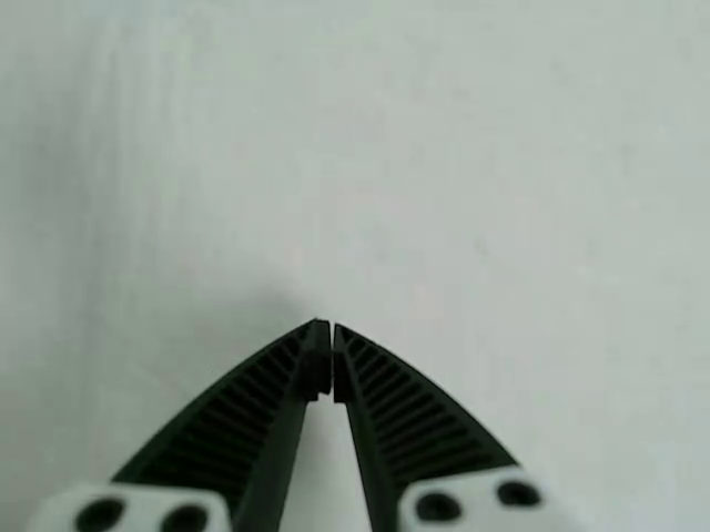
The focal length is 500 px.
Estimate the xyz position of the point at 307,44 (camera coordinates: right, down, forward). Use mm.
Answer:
(-15, -71, 160)

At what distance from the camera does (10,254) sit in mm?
159

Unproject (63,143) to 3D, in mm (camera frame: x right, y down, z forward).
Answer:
(-94, -40, 163)

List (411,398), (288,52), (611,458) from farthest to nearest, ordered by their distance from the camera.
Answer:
(288,52) → (611,458) → (411,398)

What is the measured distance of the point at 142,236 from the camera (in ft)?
0.512

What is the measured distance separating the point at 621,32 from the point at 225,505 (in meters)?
0.164

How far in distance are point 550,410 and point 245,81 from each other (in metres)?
0.134

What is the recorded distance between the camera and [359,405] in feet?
0.325

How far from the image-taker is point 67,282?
0.513 ft

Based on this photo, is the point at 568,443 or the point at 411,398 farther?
the point at 568,443

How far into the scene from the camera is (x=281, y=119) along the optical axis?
15.7 centimetres

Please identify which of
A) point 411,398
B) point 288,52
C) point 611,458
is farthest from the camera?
point 288,52

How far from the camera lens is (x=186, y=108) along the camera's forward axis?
0.527ft

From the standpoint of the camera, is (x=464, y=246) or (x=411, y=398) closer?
(x=411, y=398)

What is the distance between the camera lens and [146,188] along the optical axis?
0.158m

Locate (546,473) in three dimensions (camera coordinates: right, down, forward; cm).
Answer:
(5.2, 5.6, 13.7)

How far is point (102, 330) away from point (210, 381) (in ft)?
0.122

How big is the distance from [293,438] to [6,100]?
5.97 inches

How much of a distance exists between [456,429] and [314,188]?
0.087m

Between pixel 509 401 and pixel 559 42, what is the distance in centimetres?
10.8

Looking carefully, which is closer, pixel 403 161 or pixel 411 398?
pixel 411 398

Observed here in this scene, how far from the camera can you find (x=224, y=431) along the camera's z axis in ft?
0.301

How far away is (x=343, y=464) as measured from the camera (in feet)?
0.467
